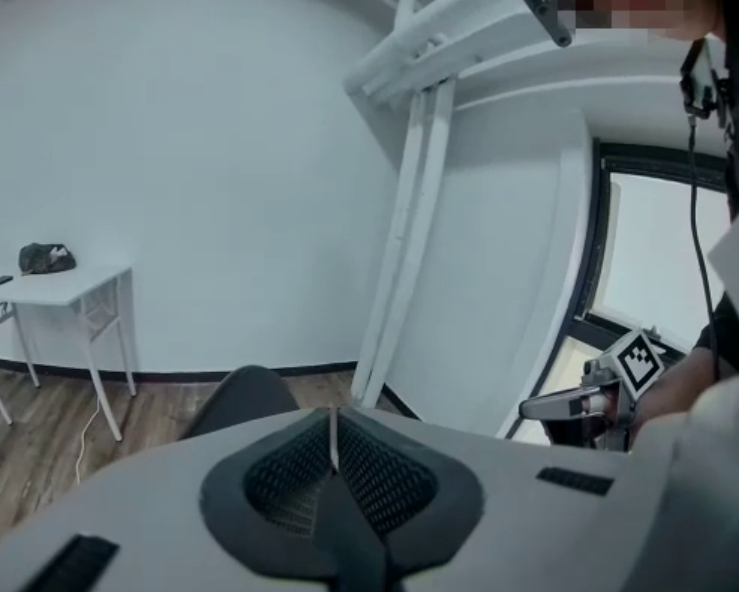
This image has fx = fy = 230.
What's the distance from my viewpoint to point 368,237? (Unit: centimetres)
About 158.4 cm.
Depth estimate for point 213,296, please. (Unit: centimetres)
About 111.8 cm.
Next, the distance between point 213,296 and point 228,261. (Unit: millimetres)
About 223 mm.
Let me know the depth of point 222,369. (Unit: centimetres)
About 125.0 cm.
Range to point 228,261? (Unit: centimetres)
About 112.1 cm.
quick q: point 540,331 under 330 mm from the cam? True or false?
False.
